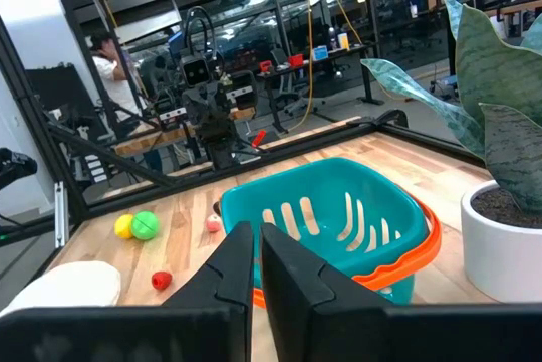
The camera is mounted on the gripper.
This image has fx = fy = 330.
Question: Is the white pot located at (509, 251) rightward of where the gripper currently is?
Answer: Yes.

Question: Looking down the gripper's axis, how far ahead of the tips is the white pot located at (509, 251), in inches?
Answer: About 4.6 inches along the axis.

